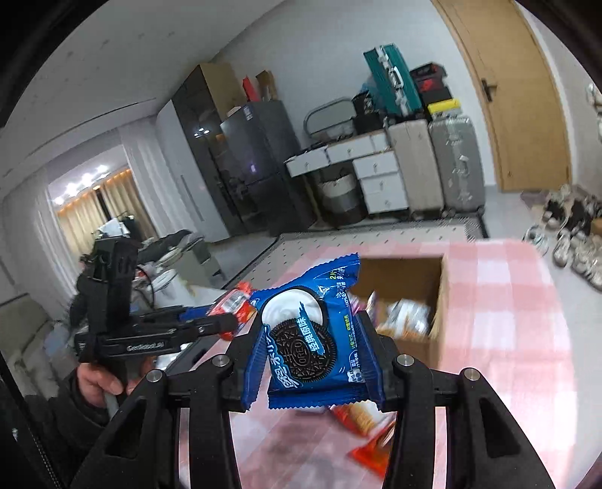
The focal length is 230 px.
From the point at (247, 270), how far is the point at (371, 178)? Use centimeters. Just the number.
155
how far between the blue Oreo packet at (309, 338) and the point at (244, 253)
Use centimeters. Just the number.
292
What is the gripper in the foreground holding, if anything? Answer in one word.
Packet
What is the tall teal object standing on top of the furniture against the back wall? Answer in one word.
Suitcase
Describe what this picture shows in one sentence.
A robot gripper holds a blue snack packet above a table with a pink checked cloth, an open cardboard box and other packets, in a room with suitcases, shoes and a wooden door, while a person's hand holds another device on the left.
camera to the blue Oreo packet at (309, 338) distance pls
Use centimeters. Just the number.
10
